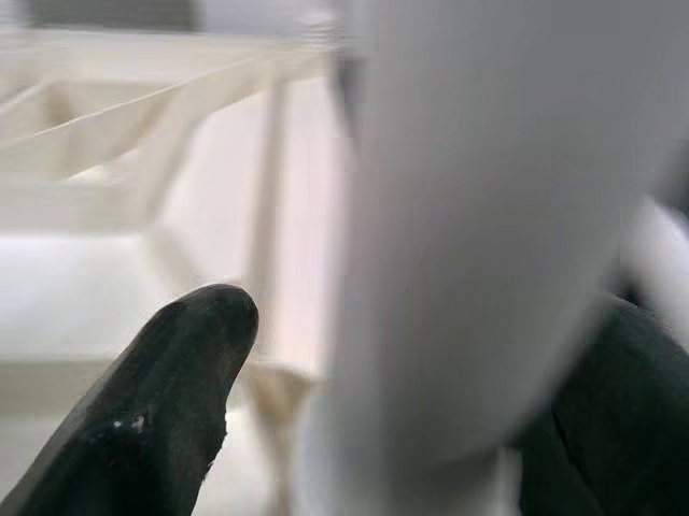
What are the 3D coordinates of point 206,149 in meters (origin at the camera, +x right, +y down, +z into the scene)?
(-0.098, -0.068, 0.305)

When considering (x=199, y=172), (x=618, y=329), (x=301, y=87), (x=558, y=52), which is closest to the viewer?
(x=558, y=52)

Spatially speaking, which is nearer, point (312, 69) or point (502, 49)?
point (502, 49)

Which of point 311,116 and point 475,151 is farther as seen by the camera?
point 311,116

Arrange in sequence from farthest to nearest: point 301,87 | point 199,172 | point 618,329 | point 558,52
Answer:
point 301,87 → point 199,172 → point 618,329 → point 558,52

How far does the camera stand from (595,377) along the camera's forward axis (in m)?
0.068

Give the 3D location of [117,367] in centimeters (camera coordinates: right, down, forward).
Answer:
(-3.3, 1.8, 6.3)

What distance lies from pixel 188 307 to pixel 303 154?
8.70 inches

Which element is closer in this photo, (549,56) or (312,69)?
(549,56)

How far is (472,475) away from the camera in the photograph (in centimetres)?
7.2

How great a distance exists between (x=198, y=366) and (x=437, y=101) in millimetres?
52

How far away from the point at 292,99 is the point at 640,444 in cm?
35.7

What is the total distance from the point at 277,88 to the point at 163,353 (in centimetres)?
37.5

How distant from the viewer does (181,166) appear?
0.283m

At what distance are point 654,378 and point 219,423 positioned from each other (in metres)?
0.069

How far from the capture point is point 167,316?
0.239 ft

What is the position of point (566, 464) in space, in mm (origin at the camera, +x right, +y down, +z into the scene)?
(37, 37, 73)

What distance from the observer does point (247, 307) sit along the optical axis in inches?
3.61

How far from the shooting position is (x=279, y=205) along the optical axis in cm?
23.8

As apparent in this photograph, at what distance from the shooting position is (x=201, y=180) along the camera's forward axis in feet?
0.891

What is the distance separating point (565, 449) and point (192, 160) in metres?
0.274

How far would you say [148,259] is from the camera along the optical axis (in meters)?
0.205

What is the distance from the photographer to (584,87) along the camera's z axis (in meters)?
0.045
